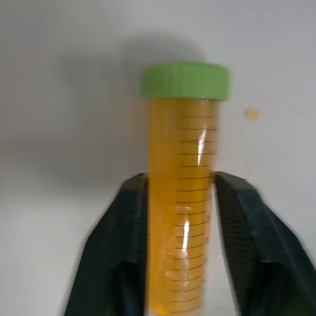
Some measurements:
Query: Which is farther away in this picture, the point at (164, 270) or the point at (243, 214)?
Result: point at (164, 270)
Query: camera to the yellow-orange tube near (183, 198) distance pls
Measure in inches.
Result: 3.8
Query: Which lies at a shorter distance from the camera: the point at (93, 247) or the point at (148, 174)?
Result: point at (93, 247)
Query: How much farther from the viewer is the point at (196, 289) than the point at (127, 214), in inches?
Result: 1.5
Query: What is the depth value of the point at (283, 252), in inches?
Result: 2.4
